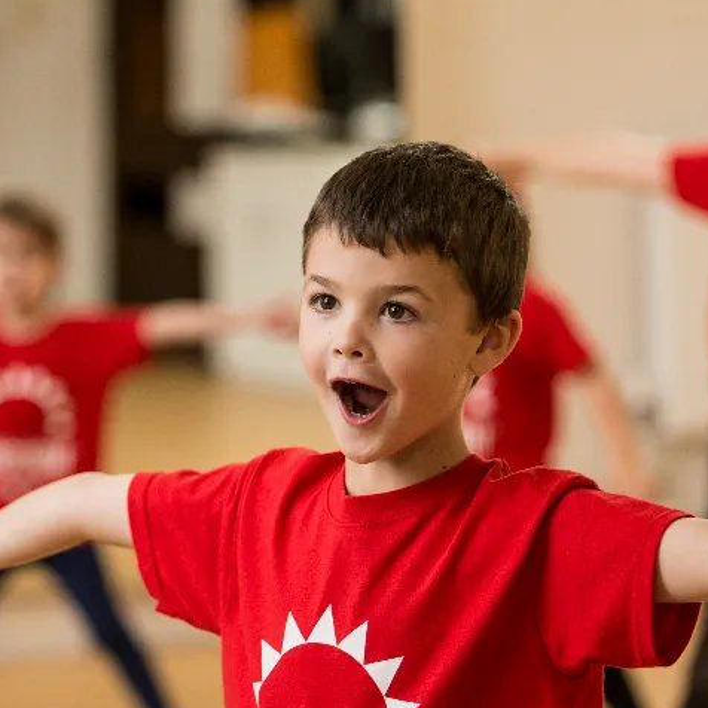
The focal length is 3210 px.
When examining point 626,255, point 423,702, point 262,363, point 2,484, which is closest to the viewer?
point 423,702

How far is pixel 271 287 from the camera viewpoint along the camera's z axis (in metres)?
10.2

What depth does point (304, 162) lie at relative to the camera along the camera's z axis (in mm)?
9857

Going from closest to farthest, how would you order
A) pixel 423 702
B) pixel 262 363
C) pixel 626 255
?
pixel 423 702
pixel 626 255
pixel 262 363

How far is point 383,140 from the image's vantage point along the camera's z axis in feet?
30.8

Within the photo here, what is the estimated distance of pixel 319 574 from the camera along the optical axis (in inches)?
79.4

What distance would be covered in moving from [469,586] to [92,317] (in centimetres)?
290

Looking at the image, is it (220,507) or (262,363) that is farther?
(262,363)

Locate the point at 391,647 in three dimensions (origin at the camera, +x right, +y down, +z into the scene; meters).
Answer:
(0.02, 0.18, 1.95)

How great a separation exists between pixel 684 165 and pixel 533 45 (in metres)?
2.88

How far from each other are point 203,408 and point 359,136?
1.19 meters

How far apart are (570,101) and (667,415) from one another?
2.22 feet

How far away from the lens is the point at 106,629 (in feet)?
15.2

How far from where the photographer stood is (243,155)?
406 inches

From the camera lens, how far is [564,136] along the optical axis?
6629mm

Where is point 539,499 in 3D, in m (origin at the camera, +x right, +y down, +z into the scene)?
(0.11, 0.09, 1.95)

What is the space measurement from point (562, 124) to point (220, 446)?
153cm

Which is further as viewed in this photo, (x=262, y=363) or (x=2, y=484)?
(x=262, y=363)

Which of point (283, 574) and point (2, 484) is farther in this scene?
point (2, 484)

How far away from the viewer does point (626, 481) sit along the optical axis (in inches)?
175

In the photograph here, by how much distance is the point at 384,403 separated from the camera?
192cm

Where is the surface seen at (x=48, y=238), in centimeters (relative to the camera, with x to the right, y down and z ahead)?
(-46, -17, 481)

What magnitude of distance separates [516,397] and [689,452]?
2475mm
